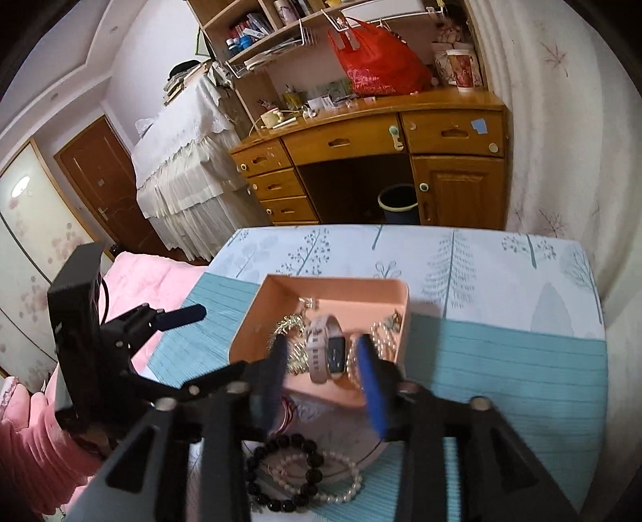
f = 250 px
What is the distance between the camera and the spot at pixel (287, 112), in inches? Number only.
40.9

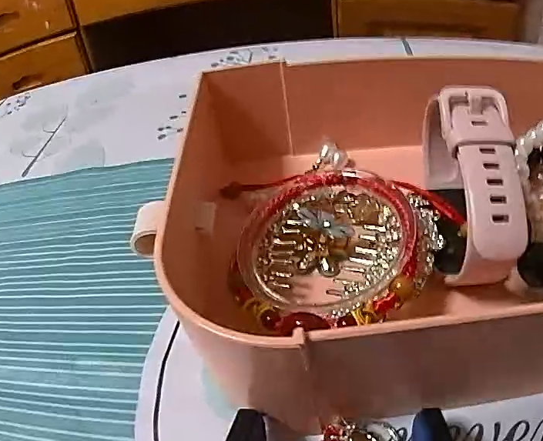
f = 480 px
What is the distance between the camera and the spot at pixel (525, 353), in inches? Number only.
3.9

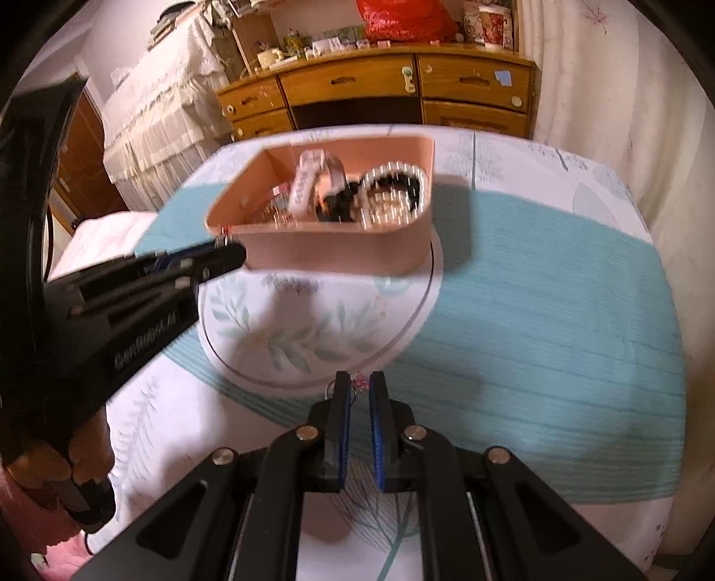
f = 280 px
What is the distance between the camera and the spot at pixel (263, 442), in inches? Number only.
5.5

